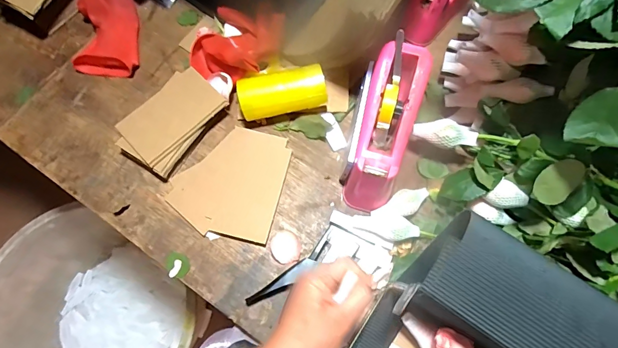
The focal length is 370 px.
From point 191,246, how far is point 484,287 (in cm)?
36.0

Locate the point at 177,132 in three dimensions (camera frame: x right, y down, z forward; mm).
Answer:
(-182, -58, 518)

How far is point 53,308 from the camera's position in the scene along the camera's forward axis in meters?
1.065

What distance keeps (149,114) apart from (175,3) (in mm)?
221

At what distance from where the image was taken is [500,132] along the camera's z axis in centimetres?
47.5

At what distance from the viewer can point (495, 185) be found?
46.1 centimetres

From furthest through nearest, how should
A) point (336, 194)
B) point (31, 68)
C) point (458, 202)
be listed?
point (31, 68)
point (336, 194)
point (458, 202)

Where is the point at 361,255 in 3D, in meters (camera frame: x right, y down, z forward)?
(0.068, 0.106, 0.485)

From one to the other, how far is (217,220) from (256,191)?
0.215ft

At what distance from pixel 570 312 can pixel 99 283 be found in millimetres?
1244

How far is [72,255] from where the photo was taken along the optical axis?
1.082m

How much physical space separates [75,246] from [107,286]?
0.555 ft

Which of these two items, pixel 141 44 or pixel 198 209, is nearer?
pixel 198 209

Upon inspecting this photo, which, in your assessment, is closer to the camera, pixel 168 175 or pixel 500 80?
pixel 500 80

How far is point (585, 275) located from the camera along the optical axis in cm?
43.3

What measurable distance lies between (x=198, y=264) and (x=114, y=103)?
0.277 meters

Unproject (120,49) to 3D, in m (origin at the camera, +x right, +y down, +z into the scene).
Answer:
(-0.290, -0.191, 0.574)

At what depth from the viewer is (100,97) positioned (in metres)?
0.574

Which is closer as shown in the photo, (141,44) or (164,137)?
(164,137)

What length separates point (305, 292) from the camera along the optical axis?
1.153 feet

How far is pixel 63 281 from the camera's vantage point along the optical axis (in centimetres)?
109.2

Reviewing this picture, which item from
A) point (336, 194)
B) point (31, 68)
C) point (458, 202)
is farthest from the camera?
point (31, 68)

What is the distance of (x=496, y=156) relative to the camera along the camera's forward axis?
0.481 metres
